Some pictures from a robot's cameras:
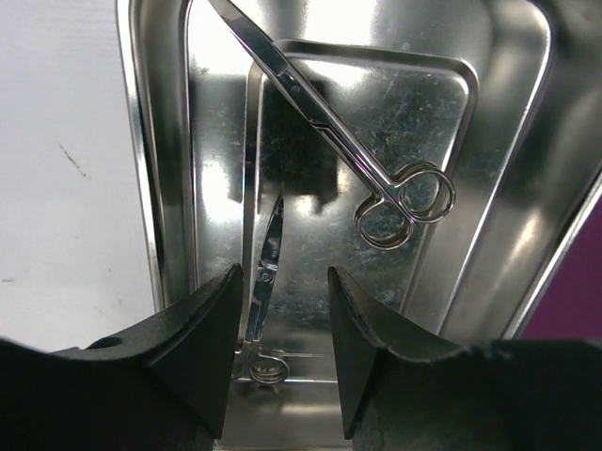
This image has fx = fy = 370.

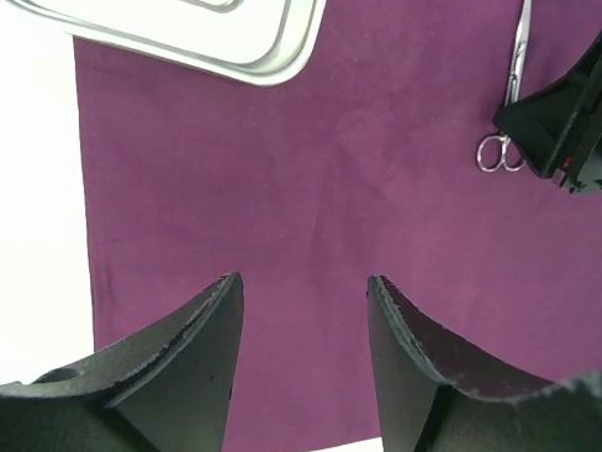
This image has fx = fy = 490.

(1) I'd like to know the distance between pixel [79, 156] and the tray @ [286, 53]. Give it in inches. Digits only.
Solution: 5.1
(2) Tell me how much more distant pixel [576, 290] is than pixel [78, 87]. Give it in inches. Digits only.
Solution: 7.7
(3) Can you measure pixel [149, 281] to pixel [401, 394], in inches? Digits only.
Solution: 9.9
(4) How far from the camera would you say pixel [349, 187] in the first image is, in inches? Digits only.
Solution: 6.8
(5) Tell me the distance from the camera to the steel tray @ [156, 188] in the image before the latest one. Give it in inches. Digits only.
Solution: 4.9
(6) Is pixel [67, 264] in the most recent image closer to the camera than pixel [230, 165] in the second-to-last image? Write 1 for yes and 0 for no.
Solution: 0
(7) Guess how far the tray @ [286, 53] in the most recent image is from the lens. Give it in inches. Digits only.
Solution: 11.0
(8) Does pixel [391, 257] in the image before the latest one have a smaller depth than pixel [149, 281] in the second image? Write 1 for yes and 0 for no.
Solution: 1
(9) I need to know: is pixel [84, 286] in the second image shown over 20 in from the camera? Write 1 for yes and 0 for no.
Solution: 0
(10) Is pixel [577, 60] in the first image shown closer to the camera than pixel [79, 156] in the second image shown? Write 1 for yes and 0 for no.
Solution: 1
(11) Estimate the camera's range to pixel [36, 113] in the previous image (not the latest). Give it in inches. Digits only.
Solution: 6.1
